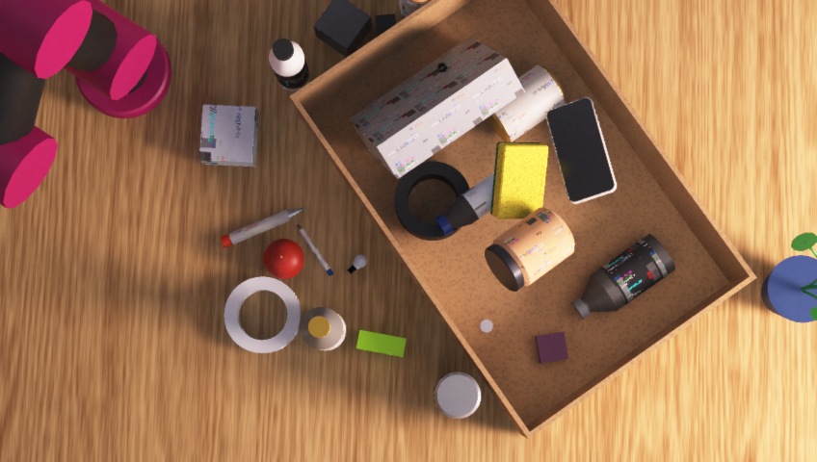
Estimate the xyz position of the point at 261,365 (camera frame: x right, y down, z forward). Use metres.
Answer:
(-0.222, 0.204, 1.893)

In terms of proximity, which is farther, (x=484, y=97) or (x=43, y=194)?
(x=43, y=194)

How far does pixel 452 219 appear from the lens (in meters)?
1.829

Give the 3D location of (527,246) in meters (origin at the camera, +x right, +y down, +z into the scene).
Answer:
(0.166, 0.022, 1.742)

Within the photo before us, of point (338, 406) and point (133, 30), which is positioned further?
point (338, 406)

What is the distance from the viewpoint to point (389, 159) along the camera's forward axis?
1.781 meters

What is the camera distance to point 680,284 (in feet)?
6.239

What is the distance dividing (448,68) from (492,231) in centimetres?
25.8

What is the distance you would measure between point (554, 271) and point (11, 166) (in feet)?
2.648

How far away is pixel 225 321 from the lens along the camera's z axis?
1876 millimetres

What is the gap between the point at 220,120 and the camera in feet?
6.204

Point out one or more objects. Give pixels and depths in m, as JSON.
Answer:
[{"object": "jar", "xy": [530, 248], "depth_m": 1.742}]

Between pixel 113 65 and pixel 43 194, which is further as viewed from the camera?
pixel 43 194

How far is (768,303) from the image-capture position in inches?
72.83

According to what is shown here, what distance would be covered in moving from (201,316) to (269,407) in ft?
0.567

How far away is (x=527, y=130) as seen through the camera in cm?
188.8

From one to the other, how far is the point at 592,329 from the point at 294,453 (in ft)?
1.601

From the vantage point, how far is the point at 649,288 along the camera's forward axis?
1.901 meters
